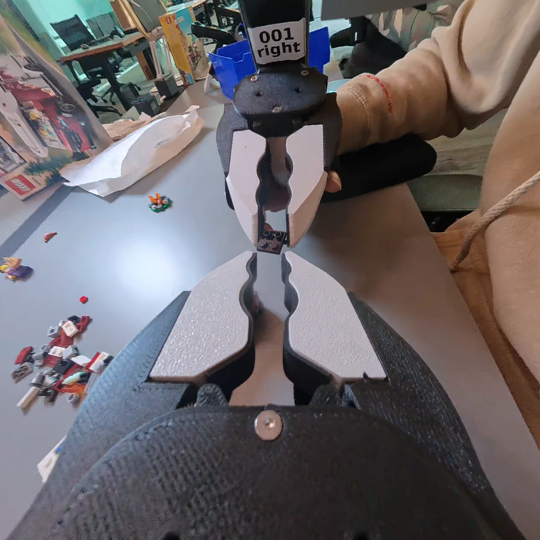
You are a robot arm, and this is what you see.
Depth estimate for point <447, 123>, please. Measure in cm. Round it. It's roughly 31 cm from the lens.
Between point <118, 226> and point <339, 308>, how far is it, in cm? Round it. Straight line: 36 cm.
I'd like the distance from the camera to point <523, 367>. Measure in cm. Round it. Maybe 16 cm.
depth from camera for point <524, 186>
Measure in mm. Roughly 148 mm.
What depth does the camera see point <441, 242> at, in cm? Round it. The camera is 25 cm from point <441, 242>.
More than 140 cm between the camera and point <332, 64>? no
